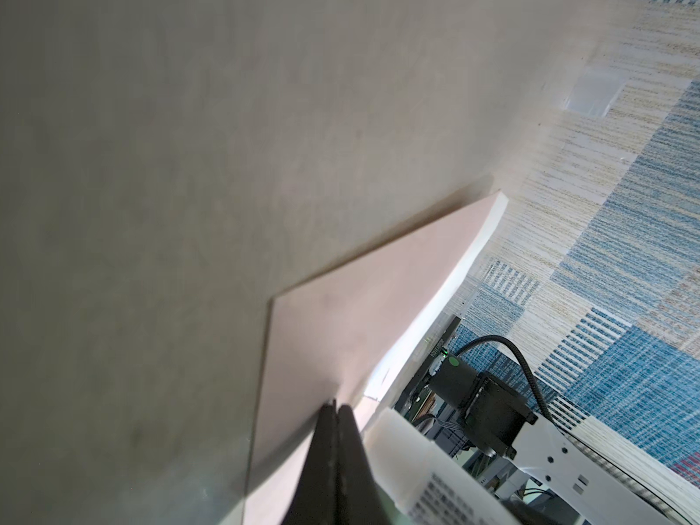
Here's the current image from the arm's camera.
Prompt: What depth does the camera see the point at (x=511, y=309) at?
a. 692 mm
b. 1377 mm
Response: a

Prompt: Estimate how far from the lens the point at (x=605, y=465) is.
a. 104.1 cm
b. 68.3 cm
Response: b

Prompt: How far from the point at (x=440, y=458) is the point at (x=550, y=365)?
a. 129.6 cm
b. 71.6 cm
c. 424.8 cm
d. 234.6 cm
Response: b

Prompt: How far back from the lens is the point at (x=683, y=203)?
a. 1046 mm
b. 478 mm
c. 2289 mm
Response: b

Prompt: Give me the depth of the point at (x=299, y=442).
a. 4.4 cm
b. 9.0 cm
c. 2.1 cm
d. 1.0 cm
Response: b

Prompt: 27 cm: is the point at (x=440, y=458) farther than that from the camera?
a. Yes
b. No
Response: b

